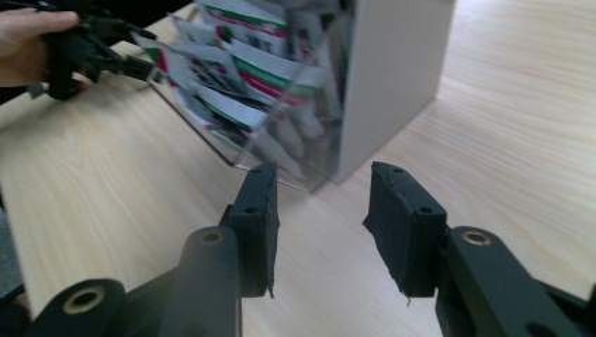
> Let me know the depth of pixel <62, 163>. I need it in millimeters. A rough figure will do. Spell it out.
Three hundred thirteen millimetres
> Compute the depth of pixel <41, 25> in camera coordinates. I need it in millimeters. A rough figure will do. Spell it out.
Three hundred five millimetres
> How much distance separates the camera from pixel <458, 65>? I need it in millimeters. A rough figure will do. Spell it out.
Two hundred eighty-nine millimetres
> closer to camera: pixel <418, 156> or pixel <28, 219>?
Pixel <418, 156>
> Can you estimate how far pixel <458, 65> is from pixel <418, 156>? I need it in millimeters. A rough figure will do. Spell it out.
One hundred twenty-three millimetres
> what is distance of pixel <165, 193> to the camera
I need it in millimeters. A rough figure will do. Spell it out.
Two hundred fifty-eight millimetres
